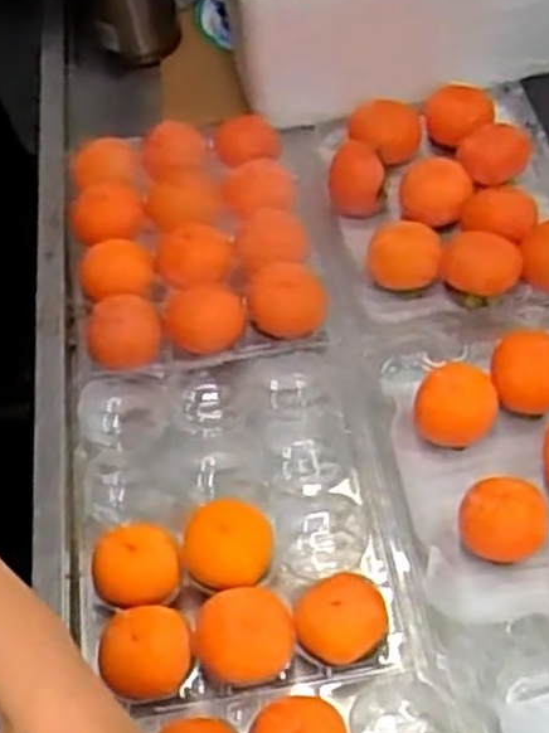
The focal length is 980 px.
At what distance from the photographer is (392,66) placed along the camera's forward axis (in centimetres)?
77.0

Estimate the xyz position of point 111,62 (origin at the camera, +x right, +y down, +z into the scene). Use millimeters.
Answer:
(-138, -252, 873)

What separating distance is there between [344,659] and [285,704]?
4.7cm

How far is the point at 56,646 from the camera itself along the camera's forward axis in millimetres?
326

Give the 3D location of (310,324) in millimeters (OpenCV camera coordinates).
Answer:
(23, -25, 648)

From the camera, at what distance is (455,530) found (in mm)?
562

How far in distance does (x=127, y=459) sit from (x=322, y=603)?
165 millimetres

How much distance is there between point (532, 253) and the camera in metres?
0.654

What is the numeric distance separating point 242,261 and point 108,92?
0.301 metres

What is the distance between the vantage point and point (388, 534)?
570 millimetres

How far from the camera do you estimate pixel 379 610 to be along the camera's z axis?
1.681 feet

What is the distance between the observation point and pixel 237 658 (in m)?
0.503

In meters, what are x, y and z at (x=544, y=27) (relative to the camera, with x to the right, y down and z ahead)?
(0.195, -0.241, 0.745)

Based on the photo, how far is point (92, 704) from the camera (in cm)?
32.0

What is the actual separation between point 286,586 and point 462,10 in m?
0.432

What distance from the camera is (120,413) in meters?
0.636
